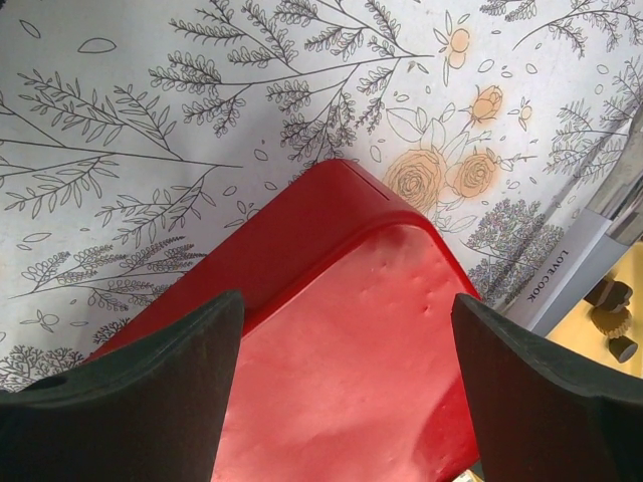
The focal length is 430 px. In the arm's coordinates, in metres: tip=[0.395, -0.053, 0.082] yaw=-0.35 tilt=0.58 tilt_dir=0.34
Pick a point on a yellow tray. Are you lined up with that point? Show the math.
Yellow tray: at (577, 335)
Spot straight below the gripper: (340, 289)
Error right in the image ≈ 0.261 m
Error up in the image ≈ -0.170 m
Image right, in the arm's axes = (cos(yaw), sin(yaw)) = (cos(-0.35), sin(-0.35)) = (0.939, -0.343)
Image up, in the arm's axes = (-sin(yaw), cos(yaw)) = (0.343, 0.939)
Move = error right × image right + error up × image up = 0.261 × (0.939, -0.343) + (-0.170) × (0.343, 0.939) = (0.187, -0.249) m
New position = tip + move = (0.395, -0.053) + (0.187, -0.249) = (0.582, -0.302) m
Length of the move = √(0.187² + (-0.249)²) = 0.311 m
Lined up (within 0.02 m)? 0.311 ≥ 0.02, so no
